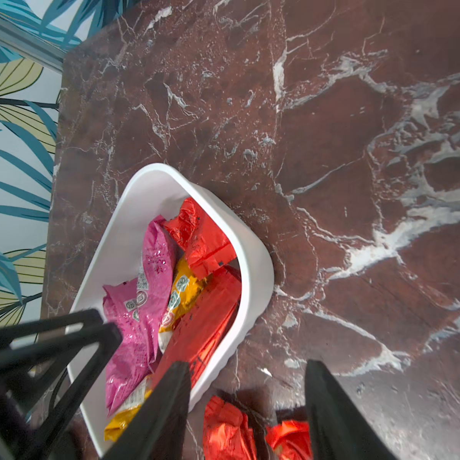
| shift to point the fingers at the white storage box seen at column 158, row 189 | left 8.6 centimetres, then up 0.6 centimetres |
| fingertips to the red tea bag seen at column 204, row 324 along approach axis | 7.5 centimetres |
| the white storage box forward distance from tips along the gripper's pointing direction | 17.7 centimetres |
